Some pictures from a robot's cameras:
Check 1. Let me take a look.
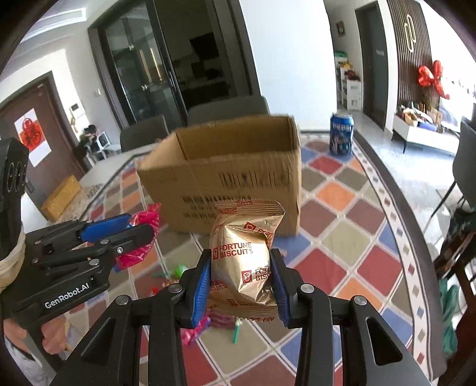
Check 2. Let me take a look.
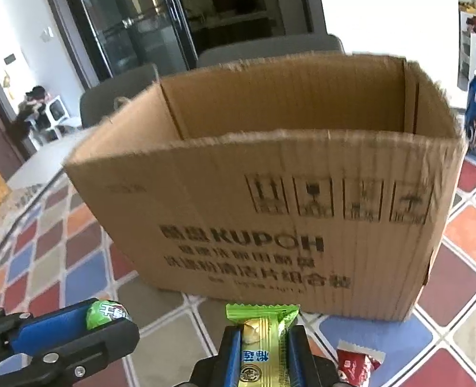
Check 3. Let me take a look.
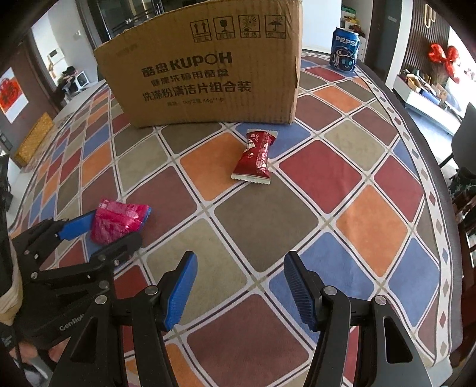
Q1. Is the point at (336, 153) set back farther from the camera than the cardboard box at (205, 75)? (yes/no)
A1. yes

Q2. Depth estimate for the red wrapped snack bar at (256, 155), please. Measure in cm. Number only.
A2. 15.9

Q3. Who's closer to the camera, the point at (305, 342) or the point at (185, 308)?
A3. point at (305, 342)

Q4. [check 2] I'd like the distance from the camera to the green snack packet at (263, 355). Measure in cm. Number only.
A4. 10.1

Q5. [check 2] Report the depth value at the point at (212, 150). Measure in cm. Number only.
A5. 12.9

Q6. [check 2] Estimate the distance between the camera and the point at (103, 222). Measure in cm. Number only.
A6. 20.8

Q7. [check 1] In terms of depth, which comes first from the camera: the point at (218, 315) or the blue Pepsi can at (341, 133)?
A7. point at (218, 315)

